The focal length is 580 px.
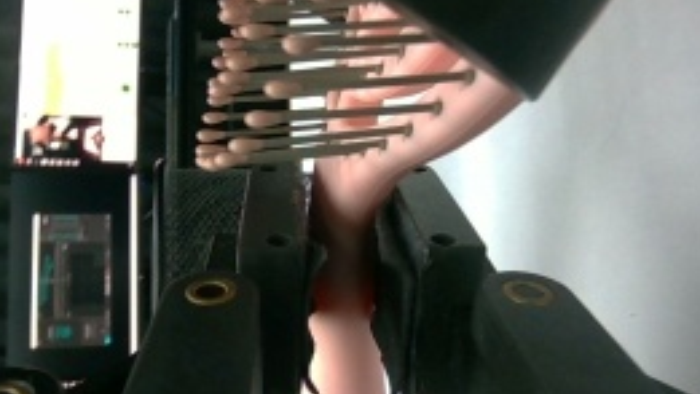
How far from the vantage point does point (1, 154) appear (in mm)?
1951

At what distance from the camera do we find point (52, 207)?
5.087 ft

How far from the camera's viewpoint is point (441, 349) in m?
0.086

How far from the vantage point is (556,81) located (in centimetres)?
14.8

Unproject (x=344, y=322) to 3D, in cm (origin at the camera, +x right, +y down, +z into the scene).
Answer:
(-0.1, 2.2, 10.1)

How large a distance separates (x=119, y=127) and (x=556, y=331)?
1.748 m

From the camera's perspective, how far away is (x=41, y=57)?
1.651 m

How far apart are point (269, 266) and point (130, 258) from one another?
1.617 metres

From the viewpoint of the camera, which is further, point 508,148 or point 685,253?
point 508,148

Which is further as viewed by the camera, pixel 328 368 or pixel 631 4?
pixel 631 4

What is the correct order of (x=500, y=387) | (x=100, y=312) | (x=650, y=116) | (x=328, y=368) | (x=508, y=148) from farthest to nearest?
(x=100, y=312)
(x=508, y=148)
(x=650, y=116)
(x=328, y=368)
(x=500, y=387)

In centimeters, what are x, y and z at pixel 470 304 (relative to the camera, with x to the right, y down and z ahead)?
(1.7, 1.6, 8.5)

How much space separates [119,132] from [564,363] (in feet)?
5.731

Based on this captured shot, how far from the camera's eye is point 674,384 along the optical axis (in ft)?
0.365

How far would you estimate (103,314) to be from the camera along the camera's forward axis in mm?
1517

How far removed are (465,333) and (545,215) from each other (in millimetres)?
75

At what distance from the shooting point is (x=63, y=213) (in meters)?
1.553

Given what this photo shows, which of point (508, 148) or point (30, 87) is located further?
point (30, 87)

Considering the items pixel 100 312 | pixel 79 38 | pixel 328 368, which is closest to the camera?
pixel 328 368

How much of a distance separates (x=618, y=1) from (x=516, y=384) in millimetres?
97

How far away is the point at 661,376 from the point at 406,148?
70 mm

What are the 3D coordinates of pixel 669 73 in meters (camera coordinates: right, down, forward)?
(0.059, -0.023, 0.115)

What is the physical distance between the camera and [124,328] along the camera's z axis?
152.4cm
